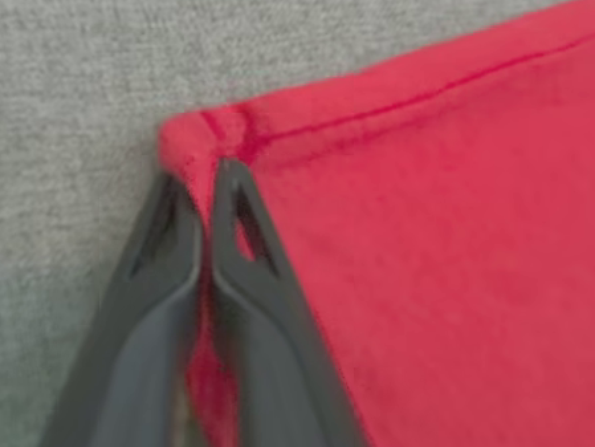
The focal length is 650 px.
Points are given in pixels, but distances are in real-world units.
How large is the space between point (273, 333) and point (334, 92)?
0.157ft

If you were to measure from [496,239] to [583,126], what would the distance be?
0.035 meters

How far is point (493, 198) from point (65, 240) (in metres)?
0.074

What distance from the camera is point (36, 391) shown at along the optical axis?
0.080m

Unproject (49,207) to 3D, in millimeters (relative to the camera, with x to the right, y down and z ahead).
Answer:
(-33, -2, 84)

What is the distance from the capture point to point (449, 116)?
0.392ft

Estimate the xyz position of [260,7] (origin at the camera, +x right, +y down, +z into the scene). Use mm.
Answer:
(-6, -36, 105)

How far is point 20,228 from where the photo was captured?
3.21 inches

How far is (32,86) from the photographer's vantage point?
8.5 cm

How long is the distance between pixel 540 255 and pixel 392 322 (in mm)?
33

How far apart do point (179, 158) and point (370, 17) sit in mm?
47

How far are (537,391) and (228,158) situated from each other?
63mm

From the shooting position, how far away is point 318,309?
3.91 inches

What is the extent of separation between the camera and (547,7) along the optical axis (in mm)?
136

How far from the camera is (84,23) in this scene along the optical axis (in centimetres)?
9.0

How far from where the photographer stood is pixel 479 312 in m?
0.113

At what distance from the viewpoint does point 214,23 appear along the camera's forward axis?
0.100 meters

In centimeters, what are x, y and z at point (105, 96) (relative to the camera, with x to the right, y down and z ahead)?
(-2.8, -1.8, 9.0)
